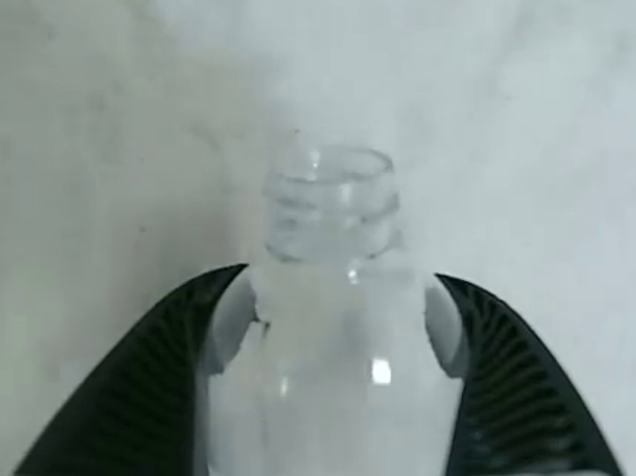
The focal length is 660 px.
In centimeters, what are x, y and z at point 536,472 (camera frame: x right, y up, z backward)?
(2.8, -3.0, -8.4)

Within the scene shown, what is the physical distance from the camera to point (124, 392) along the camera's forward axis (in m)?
0.100

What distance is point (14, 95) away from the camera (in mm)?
143

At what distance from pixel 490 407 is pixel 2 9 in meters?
0.124

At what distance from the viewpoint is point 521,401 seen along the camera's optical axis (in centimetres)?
9.6

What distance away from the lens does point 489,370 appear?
103 mm

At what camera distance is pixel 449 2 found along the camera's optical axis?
0.139 meters

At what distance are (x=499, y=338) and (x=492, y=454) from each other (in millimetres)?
27

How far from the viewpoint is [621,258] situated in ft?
0.476

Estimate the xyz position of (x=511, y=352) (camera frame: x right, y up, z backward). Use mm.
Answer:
(31, -19, -107)

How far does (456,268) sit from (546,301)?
0.070 feet

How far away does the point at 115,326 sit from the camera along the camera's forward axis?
0.493ft

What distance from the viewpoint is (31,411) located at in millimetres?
151

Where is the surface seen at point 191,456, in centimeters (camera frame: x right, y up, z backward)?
(-1.6, -2.8, -8.9)

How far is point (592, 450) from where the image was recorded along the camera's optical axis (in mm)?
87
